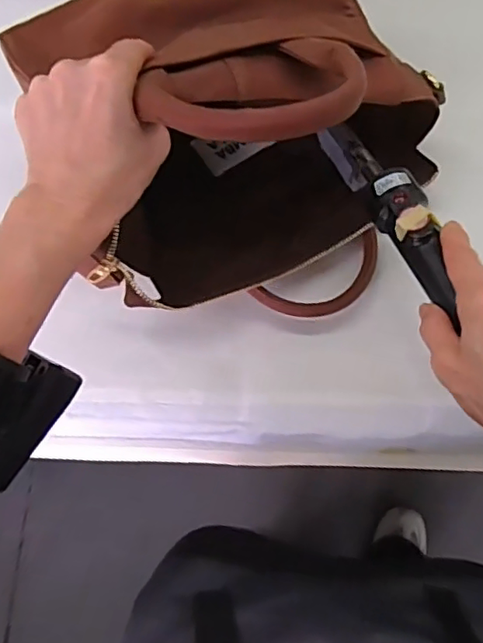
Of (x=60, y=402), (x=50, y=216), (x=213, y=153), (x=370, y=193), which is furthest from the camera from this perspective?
(x=213, y=153)

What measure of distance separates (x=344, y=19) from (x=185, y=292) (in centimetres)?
22.1

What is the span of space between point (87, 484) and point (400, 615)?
0.89 metres

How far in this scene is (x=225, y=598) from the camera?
0.56 metres

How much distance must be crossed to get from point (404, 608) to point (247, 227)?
0.37m

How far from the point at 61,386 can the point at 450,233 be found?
0.24 meters

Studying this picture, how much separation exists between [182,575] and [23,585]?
0.78 meters

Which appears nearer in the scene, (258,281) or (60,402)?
(60,402)

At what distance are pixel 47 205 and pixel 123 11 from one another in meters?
0.19

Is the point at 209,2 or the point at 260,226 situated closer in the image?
the point at 209,2

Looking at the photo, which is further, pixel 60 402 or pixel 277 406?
pixel 277 406

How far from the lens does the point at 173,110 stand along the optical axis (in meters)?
0.29

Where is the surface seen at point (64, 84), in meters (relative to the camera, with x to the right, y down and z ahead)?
(-0.088, -0.119, 0.297)

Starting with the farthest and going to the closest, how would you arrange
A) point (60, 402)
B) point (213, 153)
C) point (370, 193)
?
point (213, 153) > point (370, 193) > point (60, 402)

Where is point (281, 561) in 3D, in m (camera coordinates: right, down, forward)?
(0.053, 0.313, 0.796)

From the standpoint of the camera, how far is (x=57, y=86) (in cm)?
29.8

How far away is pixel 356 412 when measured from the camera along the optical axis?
1.426 feet

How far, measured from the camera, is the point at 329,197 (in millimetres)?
458

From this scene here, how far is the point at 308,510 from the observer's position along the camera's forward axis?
122.1cm

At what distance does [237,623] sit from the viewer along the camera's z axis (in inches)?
19.96

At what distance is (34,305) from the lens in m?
0.28

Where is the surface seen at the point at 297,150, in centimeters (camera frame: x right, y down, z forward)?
(4.6, -14.0, 47.5)

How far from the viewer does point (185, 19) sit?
40.9 cm
